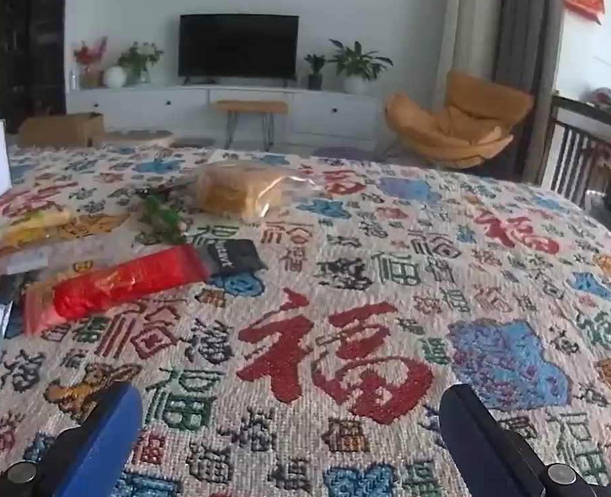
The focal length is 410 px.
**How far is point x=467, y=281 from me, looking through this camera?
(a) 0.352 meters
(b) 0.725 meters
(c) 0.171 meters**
a

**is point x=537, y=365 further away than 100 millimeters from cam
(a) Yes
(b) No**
a

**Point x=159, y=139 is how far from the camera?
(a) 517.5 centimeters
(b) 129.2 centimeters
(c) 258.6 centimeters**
c

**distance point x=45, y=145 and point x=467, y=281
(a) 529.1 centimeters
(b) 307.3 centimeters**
b

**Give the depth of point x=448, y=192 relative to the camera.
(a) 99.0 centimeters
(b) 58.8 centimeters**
b

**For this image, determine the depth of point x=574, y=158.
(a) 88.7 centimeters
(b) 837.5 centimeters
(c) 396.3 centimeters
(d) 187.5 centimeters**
d

